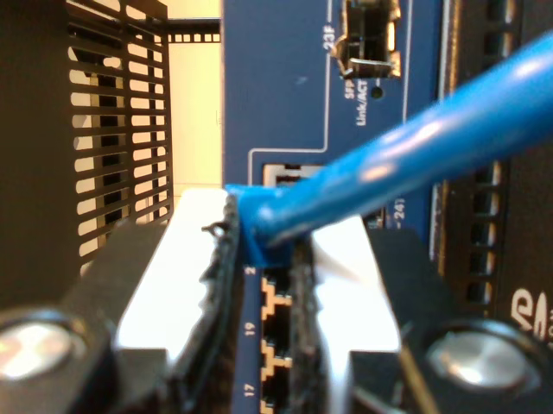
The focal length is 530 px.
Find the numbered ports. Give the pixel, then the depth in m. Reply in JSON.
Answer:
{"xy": [276, 346], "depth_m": 0.121}

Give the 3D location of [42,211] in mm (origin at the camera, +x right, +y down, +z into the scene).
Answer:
(-142, 4, 313)

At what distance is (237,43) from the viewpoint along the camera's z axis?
0.111 m

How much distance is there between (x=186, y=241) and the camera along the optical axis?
89 millimetres

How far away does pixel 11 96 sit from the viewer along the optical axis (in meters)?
0.282

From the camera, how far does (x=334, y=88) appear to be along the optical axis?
11.1cm

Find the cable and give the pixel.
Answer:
[406, 147]

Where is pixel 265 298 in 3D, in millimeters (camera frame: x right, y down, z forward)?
(-4, 21, 120)

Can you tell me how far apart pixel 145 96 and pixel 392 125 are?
38.6cm

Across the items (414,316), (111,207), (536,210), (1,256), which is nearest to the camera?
(414,316)

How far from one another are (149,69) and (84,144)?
139 mm

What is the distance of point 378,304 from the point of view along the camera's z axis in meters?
0.074

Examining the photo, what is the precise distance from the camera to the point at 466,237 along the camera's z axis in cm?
10.1

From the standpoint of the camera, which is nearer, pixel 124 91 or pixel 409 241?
pixel 409 241

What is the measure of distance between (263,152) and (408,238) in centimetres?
3.8

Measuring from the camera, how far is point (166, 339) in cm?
6.6

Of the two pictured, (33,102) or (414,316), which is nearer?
(414,316)

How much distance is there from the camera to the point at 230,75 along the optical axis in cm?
11.2

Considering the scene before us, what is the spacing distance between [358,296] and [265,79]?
5.6 cm
